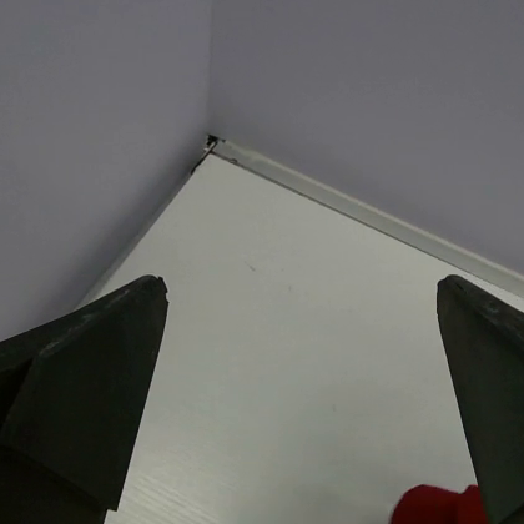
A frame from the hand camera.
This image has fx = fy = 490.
Operator: Distance from the jaw tips to the red cloth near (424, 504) along the approach axis? (Unit: centimeters) Leave out the unit.
Robot: 0.8
Operator: Is the target, the red cloth, left or right of where the fingers are?
Robot: right
